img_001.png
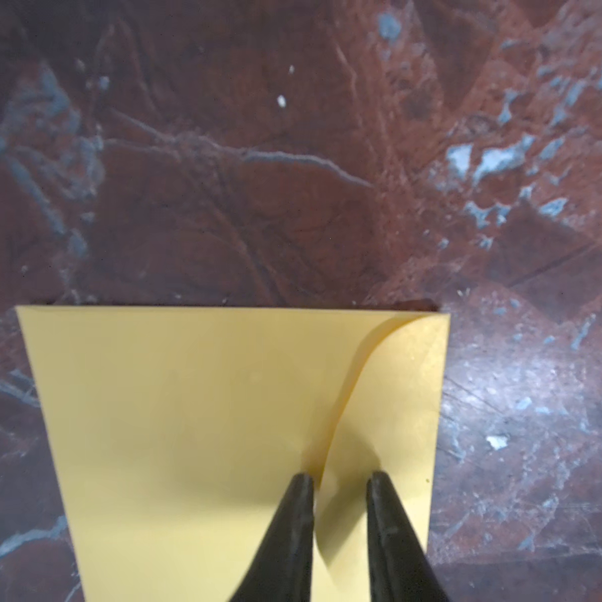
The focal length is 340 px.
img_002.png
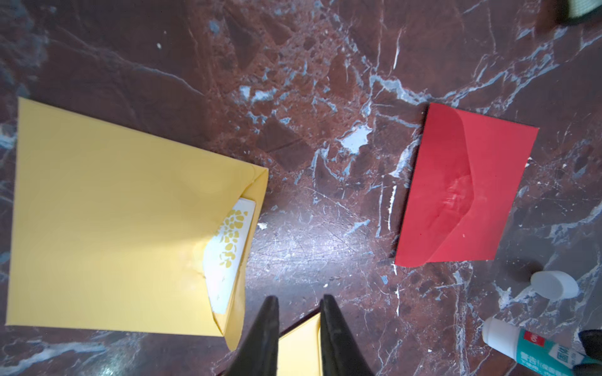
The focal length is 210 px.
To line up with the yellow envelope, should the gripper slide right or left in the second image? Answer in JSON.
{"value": "left"}
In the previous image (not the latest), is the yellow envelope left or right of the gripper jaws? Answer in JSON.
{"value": "left"}
